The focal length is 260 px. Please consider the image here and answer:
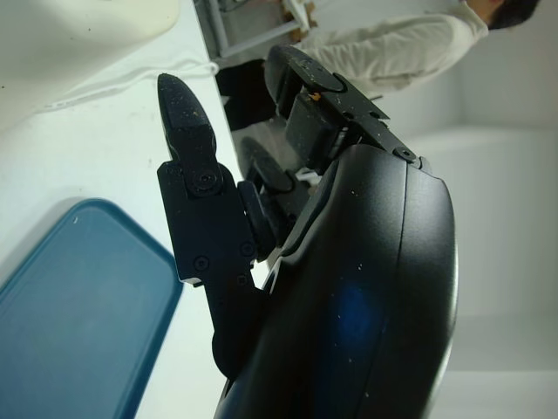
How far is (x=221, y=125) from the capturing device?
20.12 inches

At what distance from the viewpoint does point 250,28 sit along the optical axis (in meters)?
2.562

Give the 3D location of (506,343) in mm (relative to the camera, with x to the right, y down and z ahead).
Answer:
(2425, 1415, 2603)

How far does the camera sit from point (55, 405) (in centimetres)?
19.5

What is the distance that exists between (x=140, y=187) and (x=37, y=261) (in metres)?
0.130

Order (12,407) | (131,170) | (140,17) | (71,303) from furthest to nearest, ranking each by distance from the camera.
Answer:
(131,170), (71,303), (12,407), (140,17)

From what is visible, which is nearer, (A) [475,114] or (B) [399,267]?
(B) [399,267]

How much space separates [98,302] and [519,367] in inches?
143.15

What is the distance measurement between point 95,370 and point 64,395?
0.092 feet

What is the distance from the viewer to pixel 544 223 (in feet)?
8.042

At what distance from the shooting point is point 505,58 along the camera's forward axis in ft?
7.711

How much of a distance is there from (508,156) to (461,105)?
673 mm

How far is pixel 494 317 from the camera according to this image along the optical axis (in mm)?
2876

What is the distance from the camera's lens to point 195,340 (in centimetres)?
34.3

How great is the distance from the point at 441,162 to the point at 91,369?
10.678ft

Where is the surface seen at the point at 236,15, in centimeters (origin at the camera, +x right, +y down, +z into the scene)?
(-32.1, -183.3, 252.1)

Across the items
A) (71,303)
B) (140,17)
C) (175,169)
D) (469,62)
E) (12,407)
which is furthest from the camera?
(469,62)

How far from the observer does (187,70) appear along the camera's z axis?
1.445 ft

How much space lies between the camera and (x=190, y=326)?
33.9 cm

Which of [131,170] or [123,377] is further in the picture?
[131,170]

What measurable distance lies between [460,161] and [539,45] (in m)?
1.132

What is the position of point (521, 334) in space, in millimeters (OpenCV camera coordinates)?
(2590, 1333, 2604)

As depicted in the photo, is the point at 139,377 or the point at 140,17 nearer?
the point at 140,17
